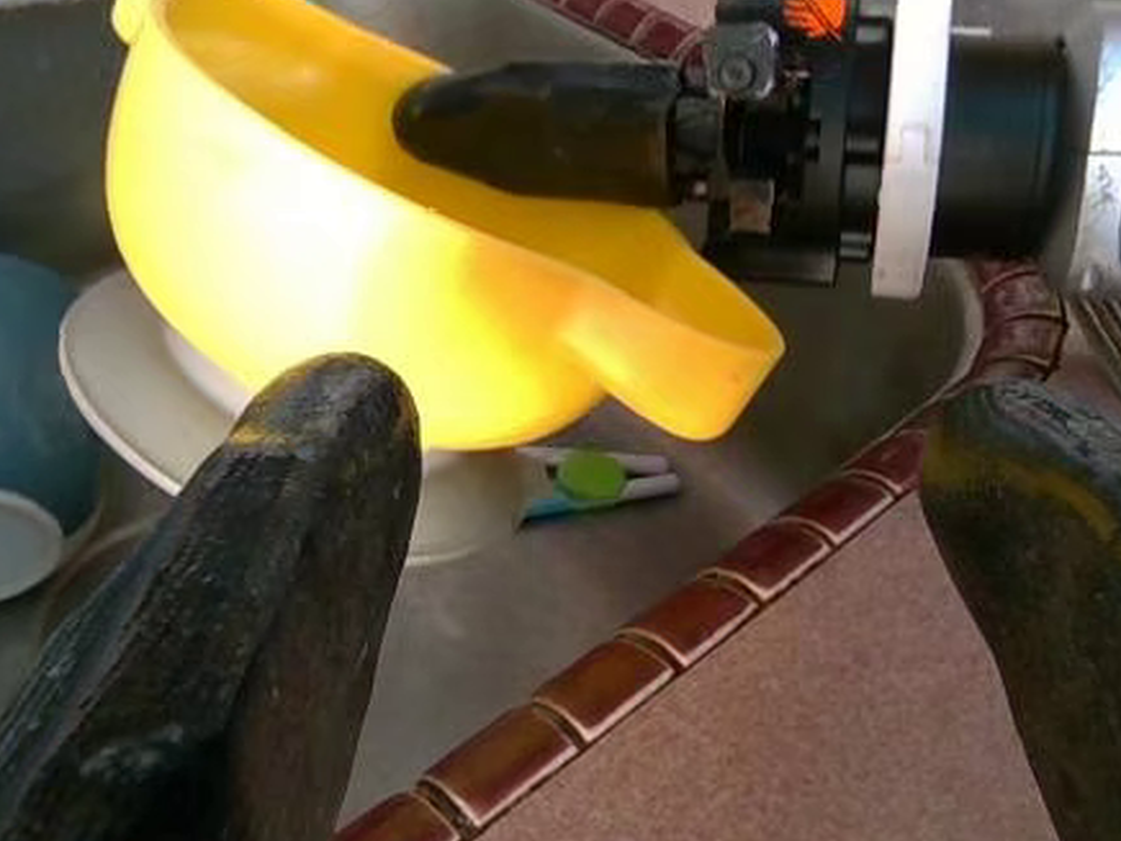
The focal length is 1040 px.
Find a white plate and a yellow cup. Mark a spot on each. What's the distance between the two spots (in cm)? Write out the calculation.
White plate: pixel (158, 399), depth ≈ 19.9 cm
Yellow cup: pixel (281, 232), depth ≈ 15.5 cm
Gap in the image plane ≈ 4.7 cm
Depth gap = 19.9 − 15.5 = 4.4 cm
Total distance = √(gap in the image plane² + depth gap²) = √(4.7² + 4.4²) = 6.4 cm
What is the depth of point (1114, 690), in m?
0.071
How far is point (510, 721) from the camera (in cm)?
14.9
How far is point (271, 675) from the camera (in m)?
0.062
